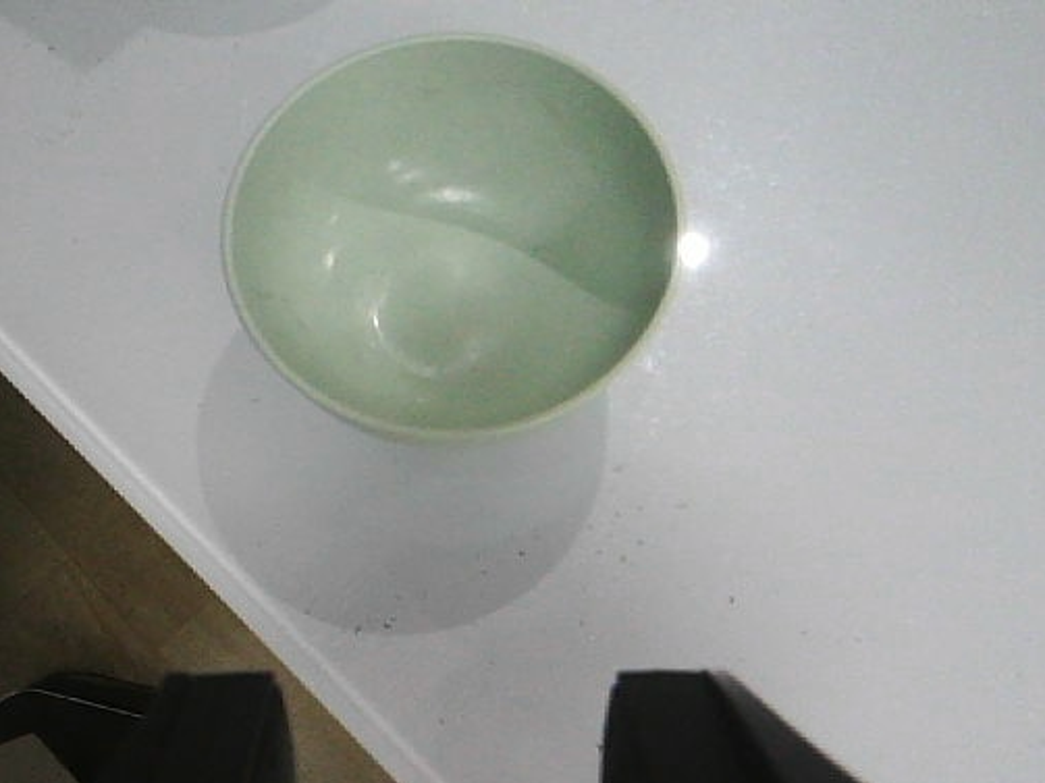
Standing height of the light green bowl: 6.4 cm.
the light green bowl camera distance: 35.6 cm.
